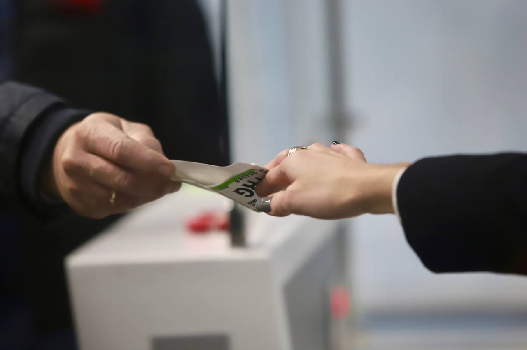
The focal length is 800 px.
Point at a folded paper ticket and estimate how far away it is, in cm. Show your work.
Position in the image: (223, 179)
Edges: (176, 169), (255, 186)
Size in pixels = sqrt((255 - 176)^2 + (186 - 169)^2) = 81 px
Real size: about 9.0 cm
Distance from the camera = focal length * real size / size in pixels = 800 * 9.0 / 81 = 88.9 cm
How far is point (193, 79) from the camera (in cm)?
120.9
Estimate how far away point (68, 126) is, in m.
0.986
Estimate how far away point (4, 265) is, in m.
1.248
